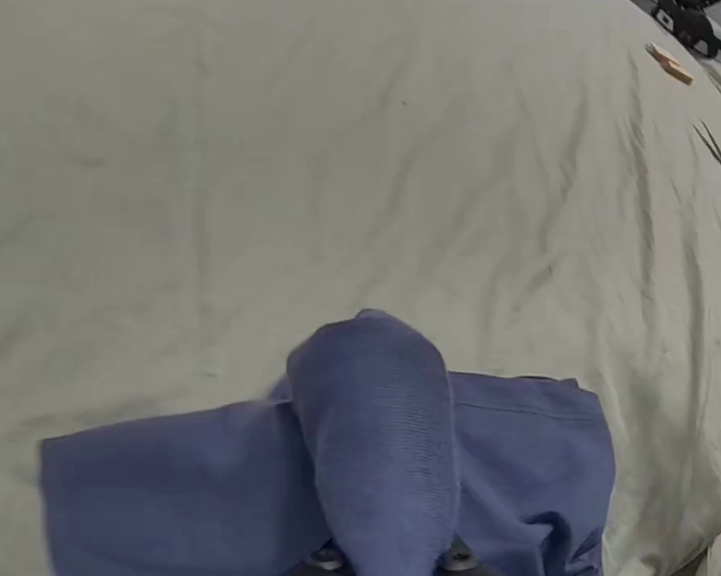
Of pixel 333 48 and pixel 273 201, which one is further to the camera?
pixel 333 48

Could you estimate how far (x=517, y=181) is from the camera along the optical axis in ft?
1.131

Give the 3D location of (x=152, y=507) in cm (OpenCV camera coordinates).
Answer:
(-7.4, 7.4, 13.4)

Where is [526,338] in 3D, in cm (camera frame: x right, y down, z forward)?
(10.4, 3.1, 26.8)

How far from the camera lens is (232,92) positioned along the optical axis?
340mm

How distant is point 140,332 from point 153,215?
0.081m

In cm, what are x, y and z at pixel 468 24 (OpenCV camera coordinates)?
(12.7, -33.3, 49.6)

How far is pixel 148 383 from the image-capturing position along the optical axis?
0.695 ft

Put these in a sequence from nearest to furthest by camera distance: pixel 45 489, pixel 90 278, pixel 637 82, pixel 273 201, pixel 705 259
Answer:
pixel 45 489 < pixel 90 278 < pixel 273 201 < pixel 705 259 < pixel 637 82

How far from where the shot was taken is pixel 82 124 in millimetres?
298

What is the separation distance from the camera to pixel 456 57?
1.434 feet

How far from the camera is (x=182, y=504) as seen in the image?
0.150m

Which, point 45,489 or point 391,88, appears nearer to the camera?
point 45,489

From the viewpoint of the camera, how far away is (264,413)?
7.98 inches

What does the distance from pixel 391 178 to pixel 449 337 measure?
5.00 inches

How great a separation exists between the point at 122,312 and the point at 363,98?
0.255 meters

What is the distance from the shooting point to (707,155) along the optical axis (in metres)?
0.479

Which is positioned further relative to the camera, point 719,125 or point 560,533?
point 719,125

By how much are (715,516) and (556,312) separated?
19.2 centimetres

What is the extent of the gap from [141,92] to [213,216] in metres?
0.158

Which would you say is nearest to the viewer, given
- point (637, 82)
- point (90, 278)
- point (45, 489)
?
point (45, 489)

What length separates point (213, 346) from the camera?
0.229m

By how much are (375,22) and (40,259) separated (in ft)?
1.329
